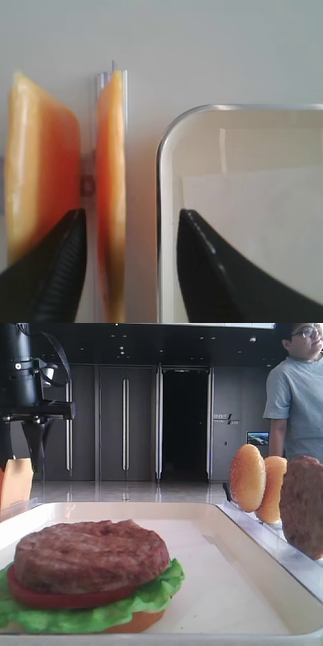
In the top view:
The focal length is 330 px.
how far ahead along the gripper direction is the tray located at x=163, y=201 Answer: That'd be 6.0 cm.
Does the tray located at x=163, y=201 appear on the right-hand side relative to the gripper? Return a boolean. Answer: true
